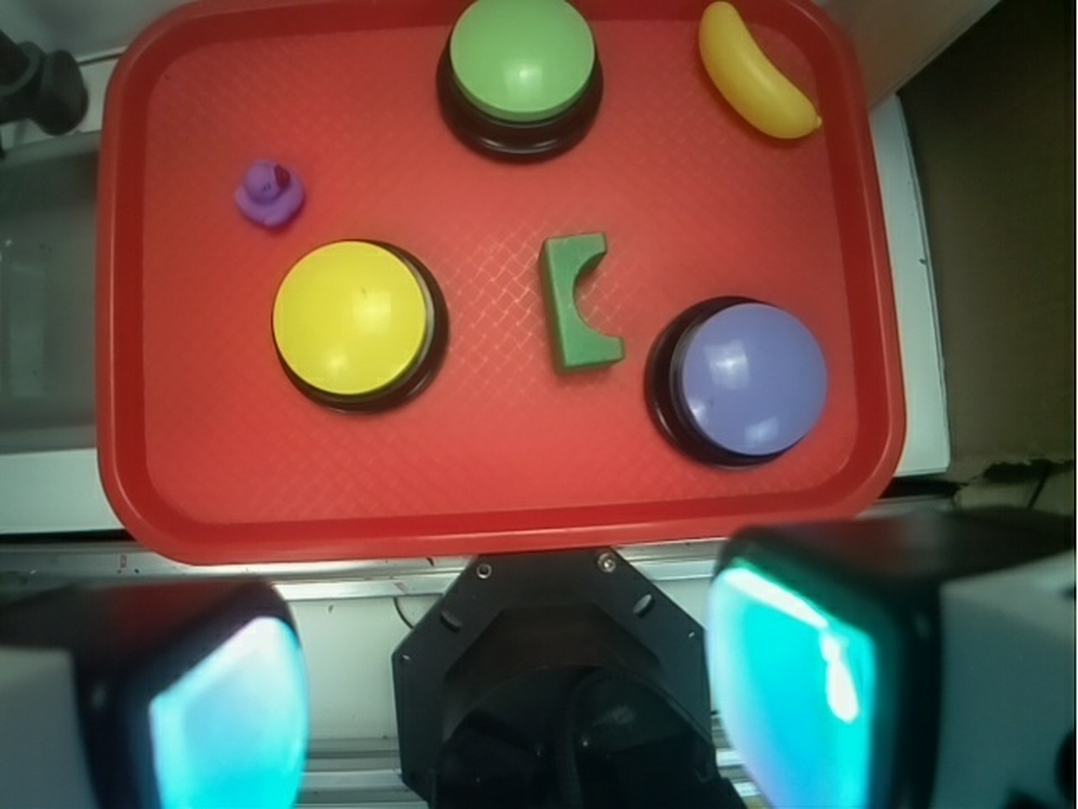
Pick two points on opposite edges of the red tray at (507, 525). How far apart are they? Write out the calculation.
True size ~ 40.1 cm
Edge pixels: (98, 282), (890, 282)
Size in the image = 890 - 98 = 792 px
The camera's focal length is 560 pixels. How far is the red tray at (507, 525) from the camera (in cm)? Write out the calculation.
Depth = focal length * true size / size in the image = 560 * 40.1 / 792 = 28.4 cm
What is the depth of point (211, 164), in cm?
28.3
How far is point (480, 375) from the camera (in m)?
0.28
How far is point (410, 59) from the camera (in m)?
0.29
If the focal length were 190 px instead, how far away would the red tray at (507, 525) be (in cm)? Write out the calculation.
Depth = focal length * true size / size in the image = 190 * 40.1 / 792 = 9.6 cm
